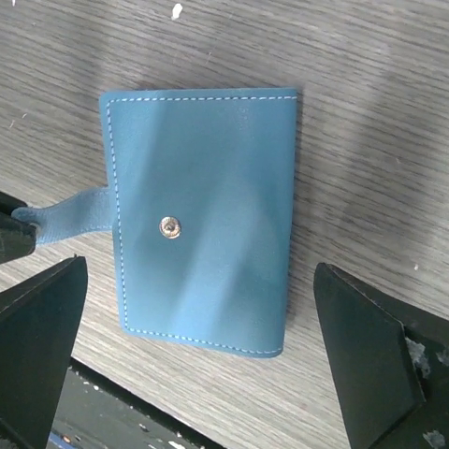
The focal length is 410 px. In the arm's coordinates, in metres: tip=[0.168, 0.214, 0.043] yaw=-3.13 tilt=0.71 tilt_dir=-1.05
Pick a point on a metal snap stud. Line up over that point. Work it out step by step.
Metal snap stud: at (170, 224)
Going straight down, the gripper lands at: (207, 262)
Offset right in the picture ≈ -0.016 m
Offset up in the picture ≈ 0.013 m
Picture right, in the arm's axes = (cos(yaw), sin(yaw)) = (cos(-3.13), sin(-3.13)) = (-1.000, -0.012)
Picture up, in the arm's axes = (-sin(yaw), cos(yaw)) = (0.012, -1.000)
Move = offset right × picture right + offset up × picture up = -0.016 × (-1.000, -0.012) + 0.013 × (0.012, -1.000) = (0.016, -0.013) m
Target = tip + move = (0.168, 0.214) + (0.016, -0.013) = (0.184, 0.201) m
Length of the move = √(0.016² + (-0.013)²) = 0.021 m
Lined up before moving (within 0.02 m)? 0.021 ≥ 0.02, so no
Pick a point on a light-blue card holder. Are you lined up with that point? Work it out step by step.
Light-blue card holder: at (192, 206)
Going straight down, the gripper lands at: (207, 262)
Offset right in the picture ≈ -0.006 m
Offset up in the picture ≈ 0.022 m
Picture right, in the arm's axes = (cos(yaw), sin(yaw)) = (cos(-3.13), sin(-3.13)) = (-1.000, -0.012)
Picture up, in the arm's axes = (-sin(yaw), cos(yaw)) = (0.012, -1.000)
Move = offset right × picture right + offset up × picture up = -0.006 × (-1.000, -0.012) + 0.022 × (0.012, -1.000) = (0.006, -0.022) m
Target = tip + move = (0.168, 0.214) + (0.006, -0.022) = (0.174, 0.192) m
Length of the move = √(0.006² + (-0.022)²) = 0.023 m
Lined up (within 0.02 m)? 0.023 ≥ 0.02, so no
